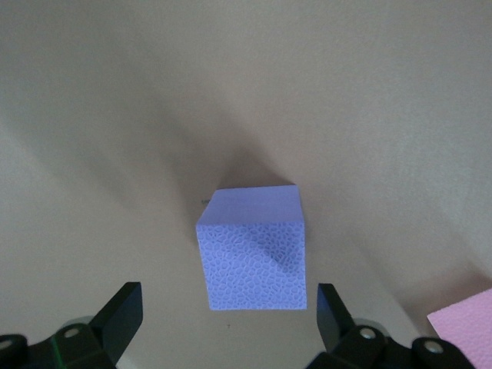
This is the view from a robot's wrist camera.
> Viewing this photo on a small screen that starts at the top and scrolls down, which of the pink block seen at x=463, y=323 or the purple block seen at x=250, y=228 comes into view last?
The pink block.
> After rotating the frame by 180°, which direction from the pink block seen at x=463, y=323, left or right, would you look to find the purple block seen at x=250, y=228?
Right.
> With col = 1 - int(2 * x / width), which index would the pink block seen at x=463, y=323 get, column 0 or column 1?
Column 0.
